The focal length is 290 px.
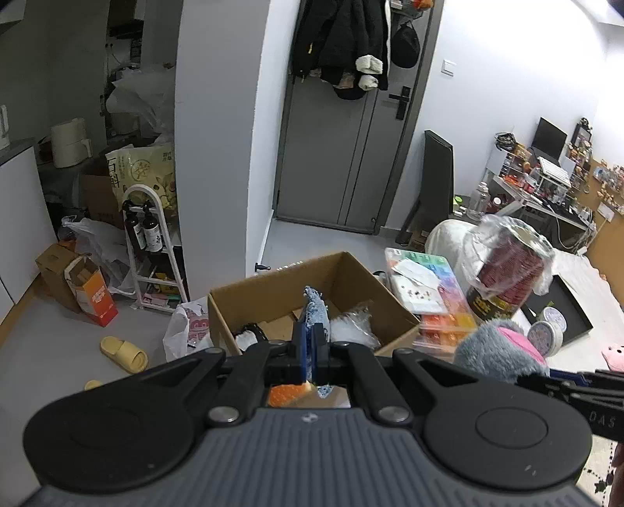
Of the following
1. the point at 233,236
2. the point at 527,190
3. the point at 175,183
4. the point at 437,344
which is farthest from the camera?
the point at 527,190

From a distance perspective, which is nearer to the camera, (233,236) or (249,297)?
(249,297)

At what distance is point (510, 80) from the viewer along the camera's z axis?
126.9 cm

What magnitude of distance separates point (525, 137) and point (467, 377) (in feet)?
7.295

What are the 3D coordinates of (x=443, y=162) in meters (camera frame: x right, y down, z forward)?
(0.713, -0.523, 1.359)

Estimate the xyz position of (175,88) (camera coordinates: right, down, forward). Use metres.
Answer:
(-0.382, -0.494, 0.663)

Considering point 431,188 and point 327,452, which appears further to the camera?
point 431,188

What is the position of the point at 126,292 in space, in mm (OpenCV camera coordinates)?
(-813, 143, 1110)

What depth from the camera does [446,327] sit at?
1.253ft

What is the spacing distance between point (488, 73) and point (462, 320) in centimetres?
178.6

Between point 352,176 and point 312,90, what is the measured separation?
608mm

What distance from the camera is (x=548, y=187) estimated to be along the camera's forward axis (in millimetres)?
1532

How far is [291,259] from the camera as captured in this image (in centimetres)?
167.9

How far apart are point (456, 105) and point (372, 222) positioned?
39.45 inches

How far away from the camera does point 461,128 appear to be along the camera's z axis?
5.025 ft

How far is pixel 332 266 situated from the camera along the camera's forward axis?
416 millimetres

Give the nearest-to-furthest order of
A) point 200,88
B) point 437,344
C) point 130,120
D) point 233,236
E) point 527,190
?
point 437,344 < point 200,88 < point 233,236 < point 527,190 < point 130,120

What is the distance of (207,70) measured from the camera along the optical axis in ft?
2.091

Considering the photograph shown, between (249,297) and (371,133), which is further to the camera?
(371,133)

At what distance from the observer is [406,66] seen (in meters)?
1.285

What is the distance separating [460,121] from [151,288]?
1986mm

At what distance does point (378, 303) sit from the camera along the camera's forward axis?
37.5 cm

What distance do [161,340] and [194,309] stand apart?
29.9cm
